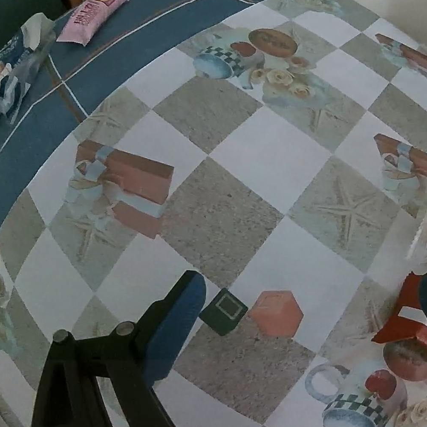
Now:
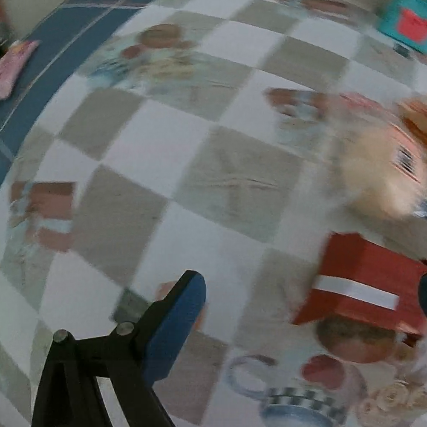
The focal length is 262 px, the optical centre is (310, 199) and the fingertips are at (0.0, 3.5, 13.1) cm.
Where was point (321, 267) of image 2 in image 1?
[399, 299]
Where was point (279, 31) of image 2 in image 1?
[383, 75]
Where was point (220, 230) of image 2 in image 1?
[328, 253]
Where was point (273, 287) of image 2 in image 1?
[362, 310]
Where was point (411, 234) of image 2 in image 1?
out of view
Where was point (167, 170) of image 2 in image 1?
[284, 186]
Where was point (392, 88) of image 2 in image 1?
out of view
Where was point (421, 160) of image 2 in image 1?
out of view
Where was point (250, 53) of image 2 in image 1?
[359, 91]
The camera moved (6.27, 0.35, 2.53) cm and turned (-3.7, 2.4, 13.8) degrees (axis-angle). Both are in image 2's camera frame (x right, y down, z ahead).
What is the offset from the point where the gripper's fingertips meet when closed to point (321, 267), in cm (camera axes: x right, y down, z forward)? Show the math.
In image 1: (399, 299)
Lens distortion: too large to triangulate
Estimated depth ~ 14.1 cm
Right of the camera = (x - centre x) * depth / focal length = (321 - 310) * 14.1 / 262 = 0.6 cm
Down from the camera = (y - centre y) * depth / focal length = (267 - 199) * 14.1 / 262 = 3.7 cm
Offset = (right, down, depth) - fingertips = (0.6, 3.7, 14.1) - (0.0, 3.5, 13.1) = (0.6, 0.2, 1.0) cm
If I closed now, would that point be between the fingertips? maybe
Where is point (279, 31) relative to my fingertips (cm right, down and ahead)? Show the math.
In image 1: (383, 75)
Lens distortion: too large to triangulate
Estimated depth ~ 21.6 cm
Right of the camera ~ -3.0 cm
Down from the camera ~ -16.4 cm
Offset = (right, down, depth) - fingertips = (-3.0, -16.4, 21.6) - (0.0, 3.5, 13.1) = (-3.0, -19.9, 8.5) cm
If I closed now, would that point be between the fingertips? no
